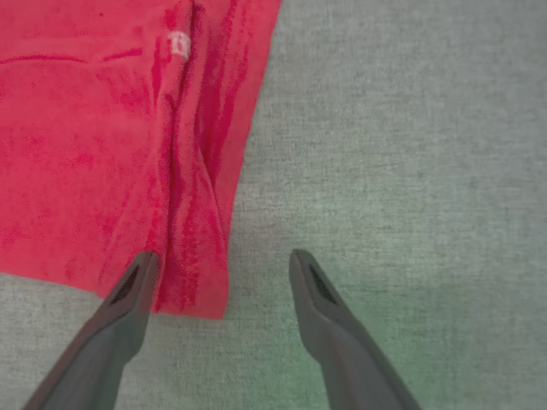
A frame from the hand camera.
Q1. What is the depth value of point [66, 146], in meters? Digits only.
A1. 0.108

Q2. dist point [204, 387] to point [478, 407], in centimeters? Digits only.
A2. 9.5

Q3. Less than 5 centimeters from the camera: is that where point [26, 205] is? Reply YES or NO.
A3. NO

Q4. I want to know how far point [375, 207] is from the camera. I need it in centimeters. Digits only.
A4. 12.1

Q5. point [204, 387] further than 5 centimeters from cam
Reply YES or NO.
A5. YES

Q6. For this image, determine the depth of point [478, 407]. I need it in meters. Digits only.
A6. 0.121

